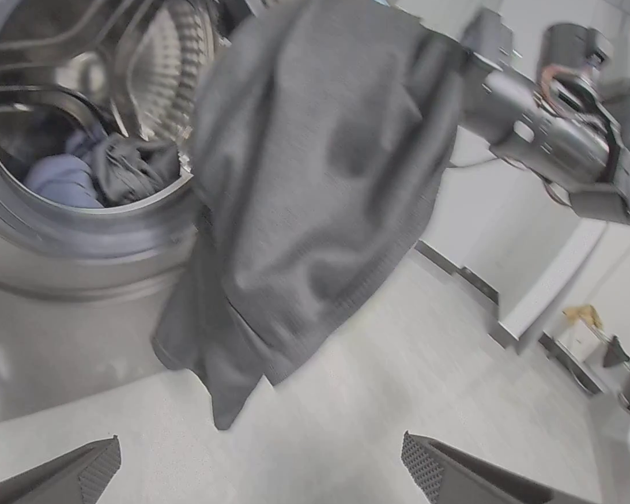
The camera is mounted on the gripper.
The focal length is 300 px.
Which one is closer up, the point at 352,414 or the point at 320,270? point at 320,270
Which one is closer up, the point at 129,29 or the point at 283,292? point at 283,292
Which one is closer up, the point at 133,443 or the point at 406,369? point at 133,443
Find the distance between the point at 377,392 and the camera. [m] 0.763
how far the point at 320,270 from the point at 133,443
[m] 0.457
